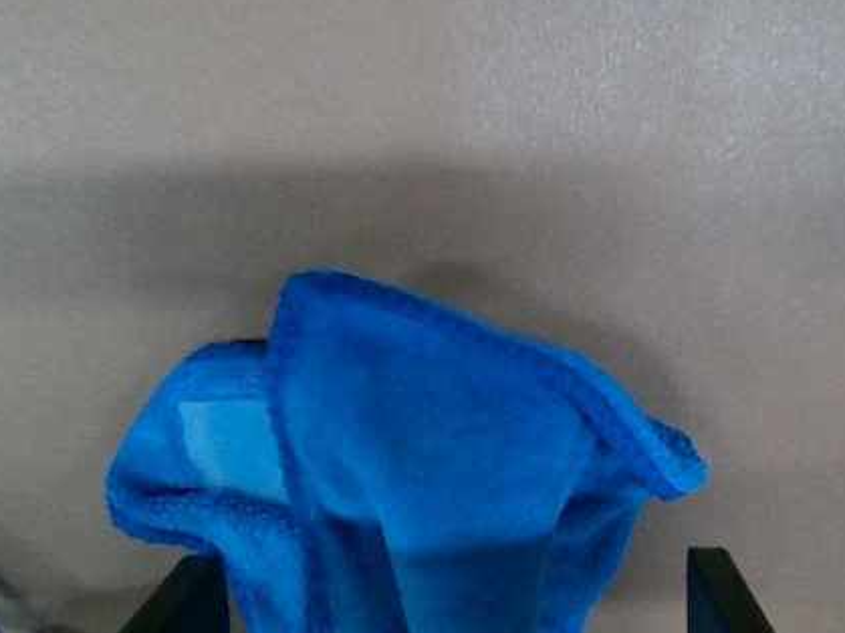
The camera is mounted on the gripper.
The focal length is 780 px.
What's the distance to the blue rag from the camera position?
14.5 cm.
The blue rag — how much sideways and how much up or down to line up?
Left: 0.7 cm / up: 2.4 cm.
